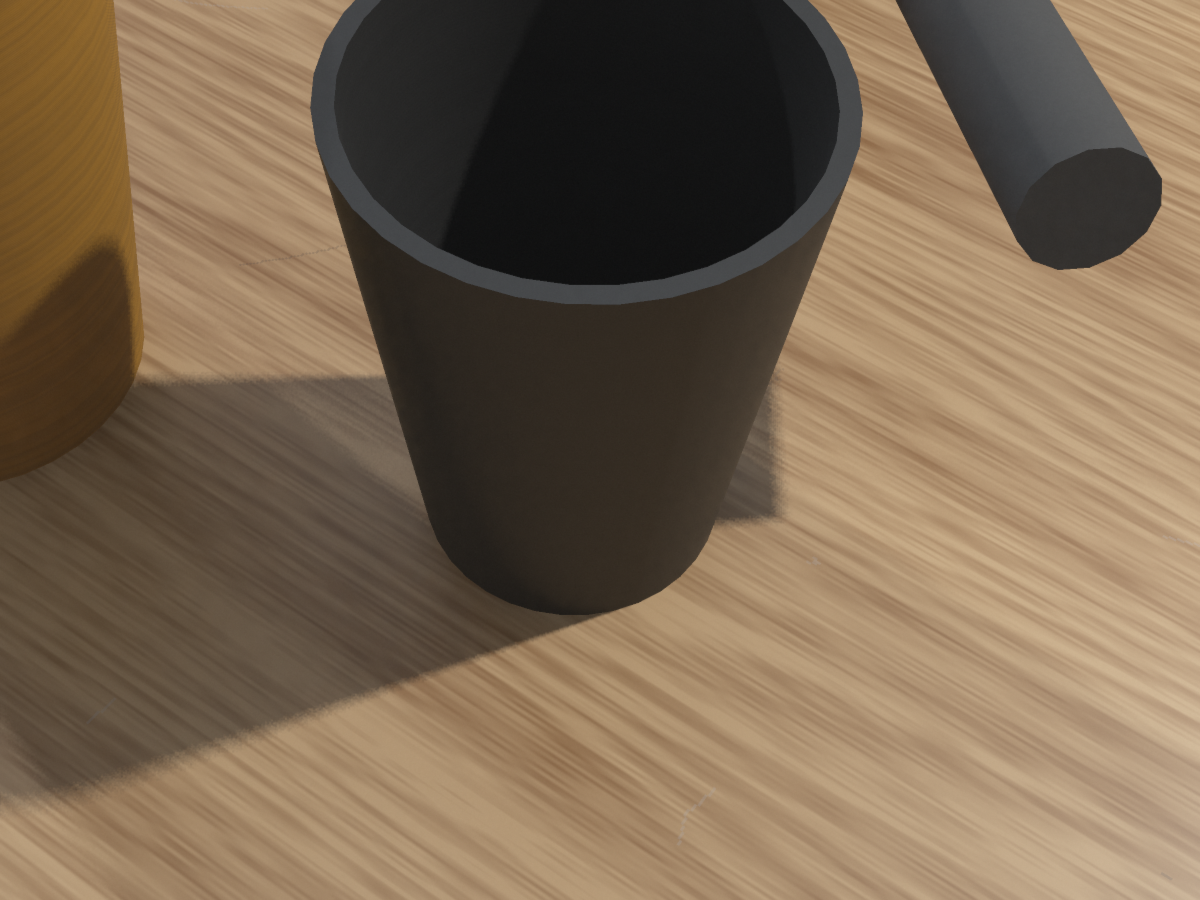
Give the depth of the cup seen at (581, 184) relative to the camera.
28.4 centimeters.
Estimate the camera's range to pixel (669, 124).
27.2 centimeters.
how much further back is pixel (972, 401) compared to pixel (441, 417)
7.2 centimeters.
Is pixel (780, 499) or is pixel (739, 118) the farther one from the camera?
Pixel (780, 499).
